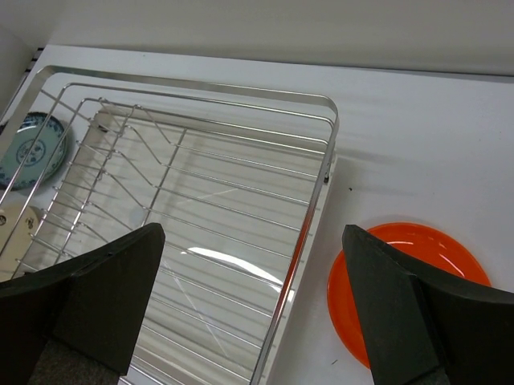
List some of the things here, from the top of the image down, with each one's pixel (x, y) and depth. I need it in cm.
blue patterned bowl: [47, 151], 55.4 cm
metal dish rack: [234, 177], 39.9 cm
beige plate: [20, 241], 50.4 cm
orange plate: [431, 246], 31.7 cm

